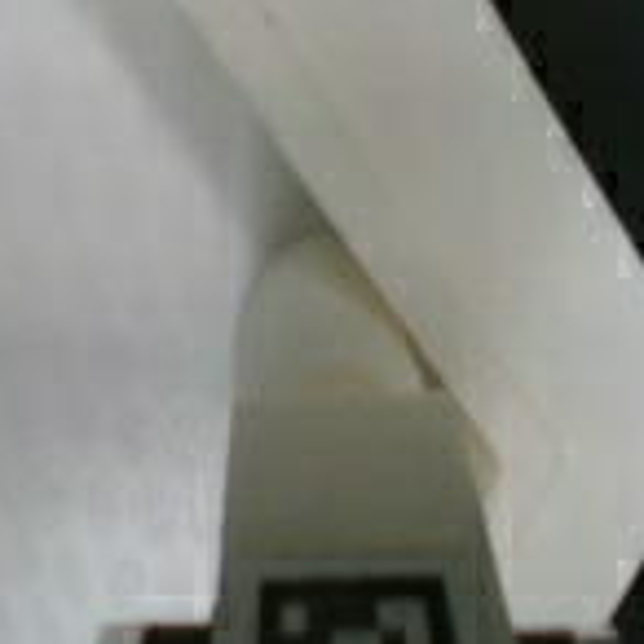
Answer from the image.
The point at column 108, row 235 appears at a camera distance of 123 mm.
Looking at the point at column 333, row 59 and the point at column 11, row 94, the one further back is the point at column 11, row 94.
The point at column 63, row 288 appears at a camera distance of 124 mm.
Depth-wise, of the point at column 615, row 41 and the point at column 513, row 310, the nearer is the point at column 513, row 310.
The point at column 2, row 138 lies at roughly 117 mm from the camera.
